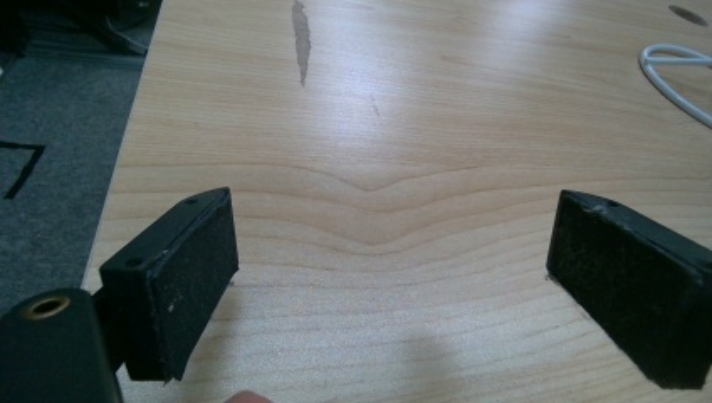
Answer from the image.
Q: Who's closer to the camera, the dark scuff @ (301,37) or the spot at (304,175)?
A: The spot at (304,175)
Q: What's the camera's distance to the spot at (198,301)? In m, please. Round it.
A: Roughly 0.08 metres
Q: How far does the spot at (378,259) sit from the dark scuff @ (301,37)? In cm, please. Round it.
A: Roughly 14 centimetres
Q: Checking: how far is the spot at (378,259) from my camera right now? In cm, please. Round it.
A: Roughly 13 centimetres
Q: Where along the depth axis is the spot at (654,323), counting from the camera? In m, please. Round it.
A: Roughly 0.06 metres
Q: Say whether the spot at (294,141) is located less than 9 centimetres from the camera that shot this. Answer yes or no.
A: No
